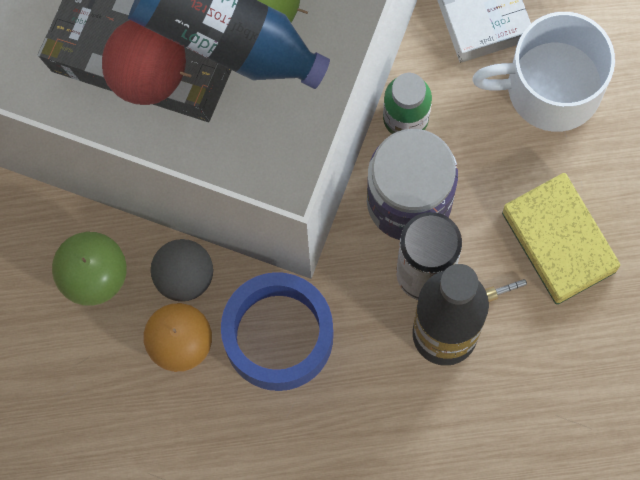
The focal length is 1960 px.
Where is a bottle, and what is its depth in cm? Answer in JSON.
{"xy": [407, 103], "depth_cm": 174.1}
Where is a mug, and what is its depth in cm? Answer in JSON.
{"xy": [556, 71], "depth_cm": 183.4}
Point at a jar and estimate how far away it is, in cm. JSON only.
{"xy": [410, 179], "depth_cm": 169.6}
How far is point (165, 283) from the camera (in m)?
1.749
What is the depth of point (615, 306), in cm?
178.7
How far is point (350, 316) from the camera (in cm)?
178.8
